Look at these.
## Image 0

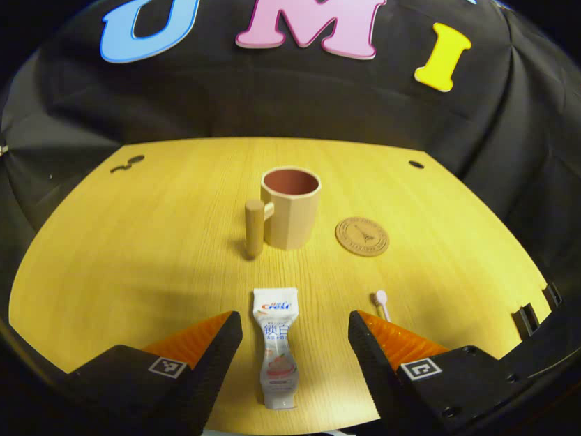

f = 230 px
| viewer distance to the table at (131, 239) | 29.5 cm |
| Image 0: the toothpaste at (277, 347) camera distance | 18.5 cm |
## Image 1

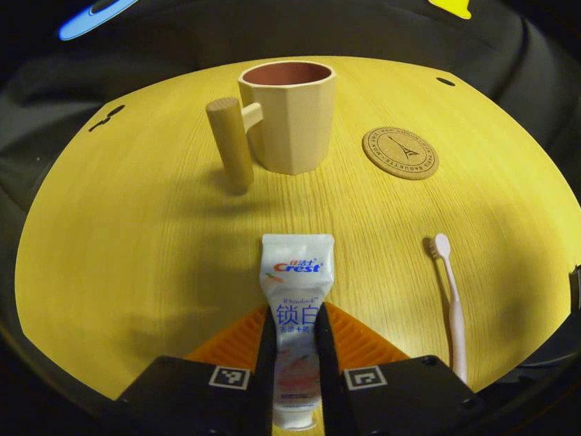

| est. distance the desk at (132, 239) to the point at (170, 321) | 10.0 cm |
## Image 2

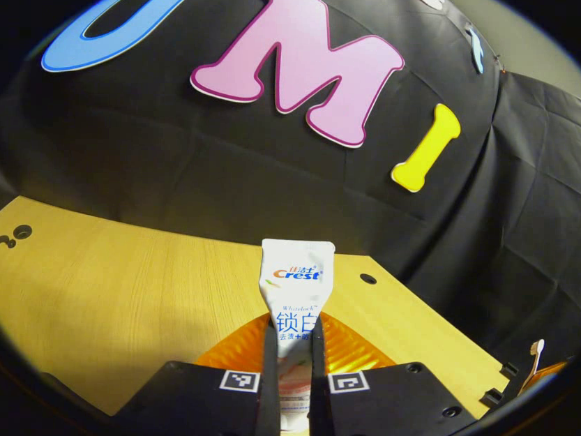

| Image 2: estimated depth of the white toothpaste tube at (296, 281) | 12.6 cm |
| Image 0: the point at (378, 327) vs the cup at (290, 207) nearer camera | the point at (378, 327) |
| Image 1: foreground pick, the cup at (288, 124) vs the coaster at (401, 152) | the cup |
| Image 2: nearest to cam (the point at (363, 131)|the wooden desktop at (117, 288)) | the wooden desktop at (117, 288) |
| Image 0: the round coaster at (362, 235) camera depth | 34.4 cm |
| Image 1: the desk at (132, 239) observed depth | 18.1 cm |
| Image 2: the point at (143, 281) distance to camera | 28.1 cm |
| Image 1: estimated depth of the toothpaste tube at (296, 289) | 13.1 cm |
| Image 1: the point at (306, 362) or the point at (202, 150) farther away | the point at (202, 150) |
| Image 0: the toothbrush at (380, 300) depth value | 24.5 cm |
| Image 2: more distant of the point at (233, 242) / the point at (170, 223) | the point at (233, 242) |
